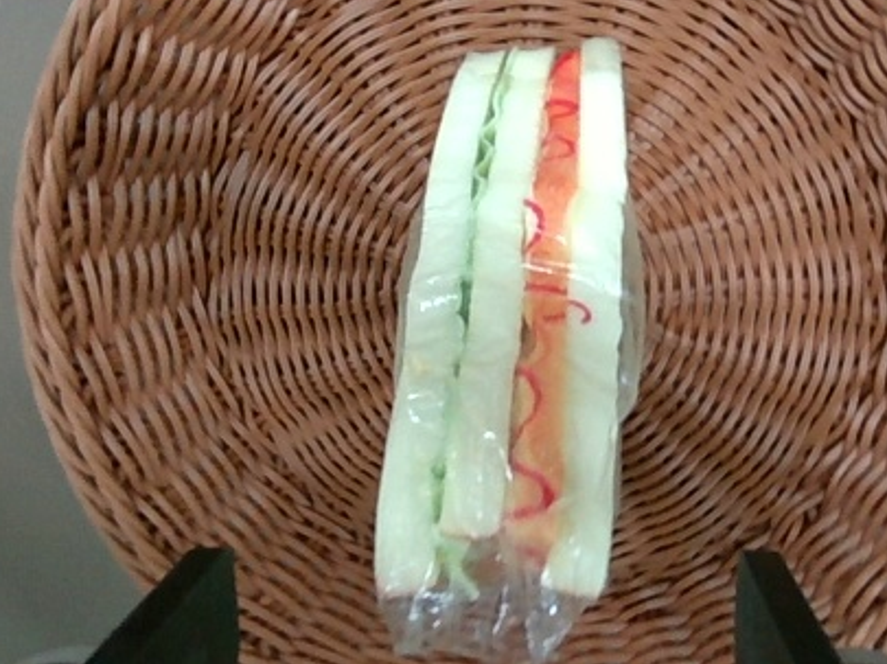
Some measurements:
The gripper should point straight at the reddish-brown wicker basket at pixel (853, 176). How far must it move in each in-plane direction in millimeters?

104 right, 71 up

Given the gripper's current pointing direction, how far ahead of the fingertips is the reddish-brown wicker basket in millimeters? Just the number.

109

